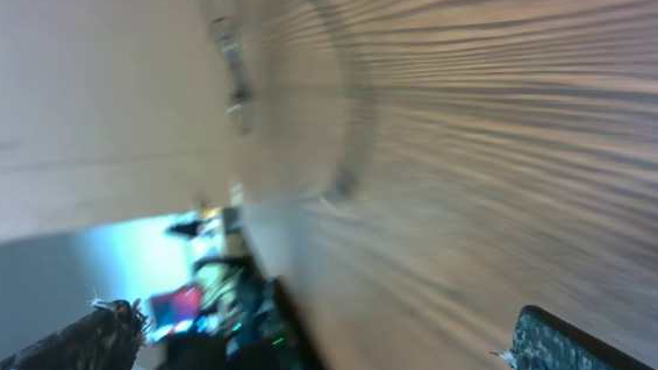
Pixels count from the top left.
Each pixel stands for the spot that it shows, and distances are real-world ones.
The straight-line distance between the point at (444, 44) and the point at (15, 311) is 4.185 m.
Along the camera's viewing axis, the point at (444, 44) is 0.161 m out.
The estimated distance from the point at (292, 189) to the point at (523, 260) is 0.312 m.
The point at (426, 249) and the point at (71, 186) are 0.903 m apart.
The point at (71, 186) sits 0.845 m from the camera.
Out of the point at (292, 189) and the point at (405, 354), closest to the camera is the point at (405, 354).
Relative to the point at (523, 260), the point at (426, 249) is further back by 0.059 m.
